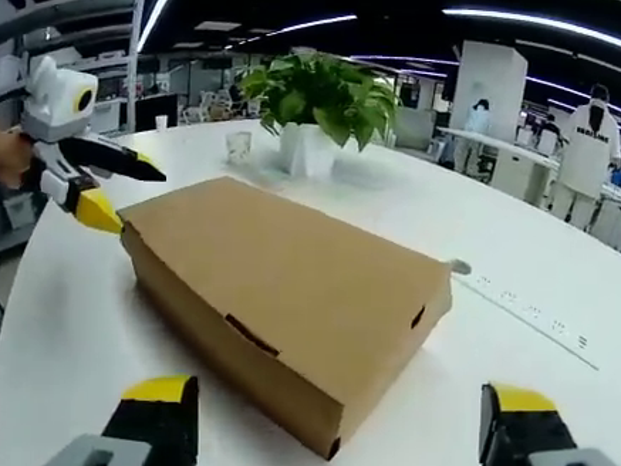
1. For this image, is the camera closer to the point at column 562, row 307 or not, when compared with the small cup at column 240, row 147?
Yes
2. Which object has the greater depth, the point at column 230, row 240 or the point at column 103, row 166?
The point at column 103, row 166
3. need distance the small cup at column 240, row 147 to the point at column 355, row 273
No need to be exact.
65 cm
